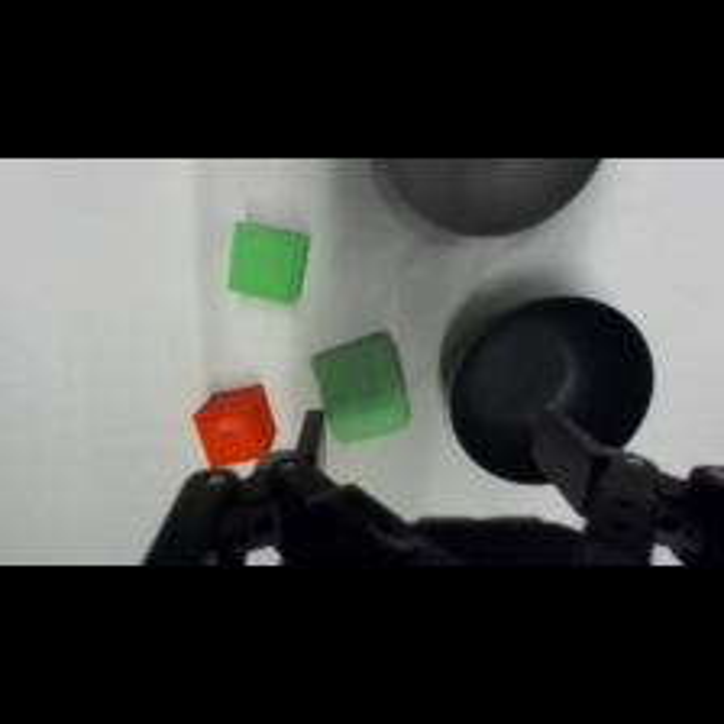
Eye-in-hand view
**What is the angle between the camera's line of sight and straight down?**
roughly 16 degrees

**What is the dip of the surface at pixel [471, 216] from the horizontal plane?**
roughly 44 degrees

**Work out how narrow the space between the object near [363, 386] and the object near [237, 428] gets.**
roughly 5.4 cm

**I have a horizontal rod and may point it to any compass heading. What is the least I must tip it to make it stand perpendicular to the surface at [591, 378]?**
roughly 40 degrees

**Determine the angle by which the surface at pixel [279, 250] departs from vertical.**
roughly 85 degrees

